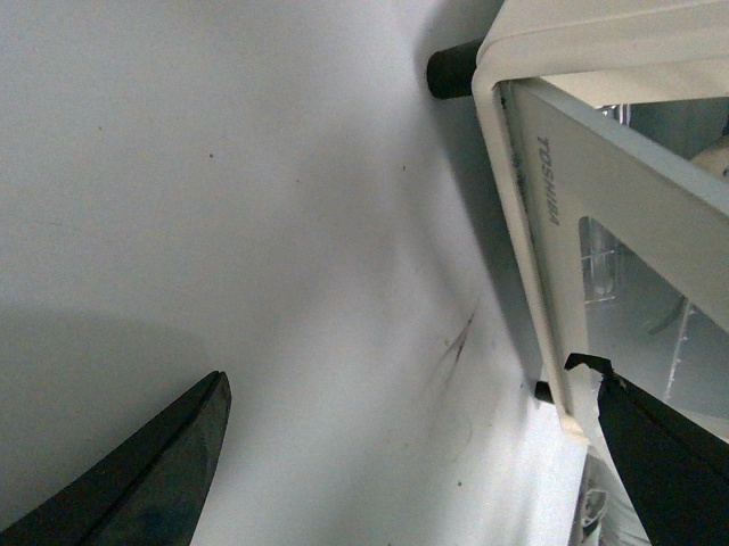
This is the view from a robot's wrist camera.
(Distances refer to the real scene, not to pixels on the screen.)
distance between the spot at pixel (622, 419) and the spot at pixel (194, 251): 9.3 cm.
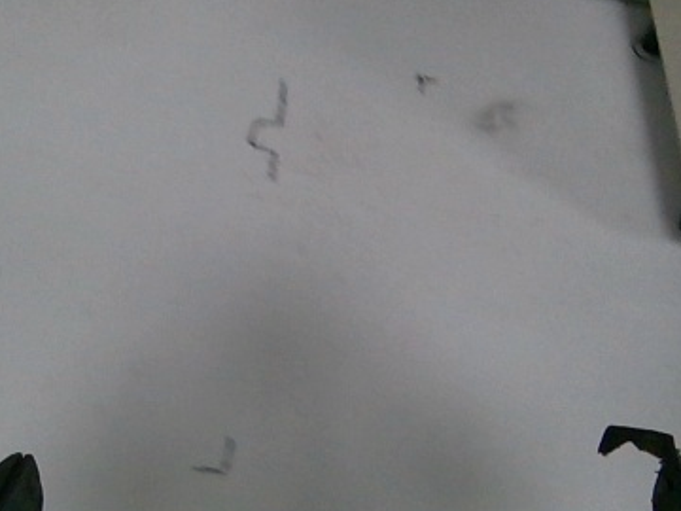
distance between the spot at pixel (59, 275) and the spot at pixel (220, 201): 8.8 cm.
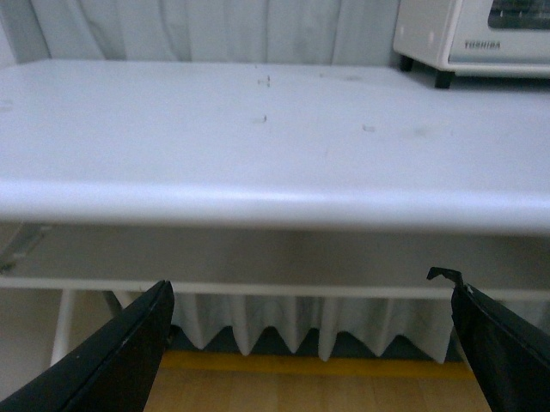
distance between the spot at pixel (356, 30) and the spot at pixel (331, 142): 36.6 cm.
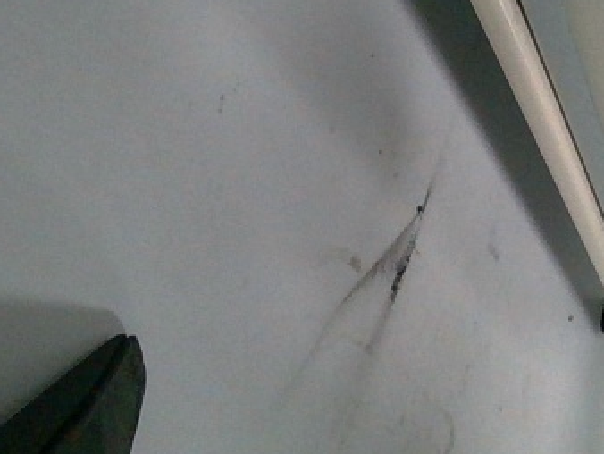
distance between the spot at pixel (322, 8) and the spot at pixel (406, 152): 4.3 cm.
